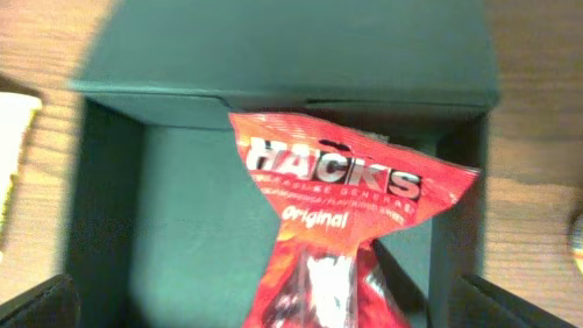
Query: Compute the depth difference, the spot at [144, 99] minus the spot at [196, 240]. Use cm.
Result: -5.8 centimeters.
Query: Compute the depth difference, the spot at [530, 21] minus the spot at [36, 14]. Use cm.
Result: -3.7 centimeters.
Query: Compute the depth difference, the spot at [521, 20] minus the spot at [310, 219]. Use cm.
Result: 5.8 centimeters.
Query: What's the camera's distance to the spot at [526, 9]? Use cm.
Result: 24.6 centimeters.
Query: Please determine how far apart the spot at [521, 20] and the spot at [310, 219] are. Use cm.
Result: 18.6 centimeters.
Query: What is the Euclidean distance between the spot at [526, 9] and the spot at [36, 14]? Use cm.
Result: 35.1 centimeters.
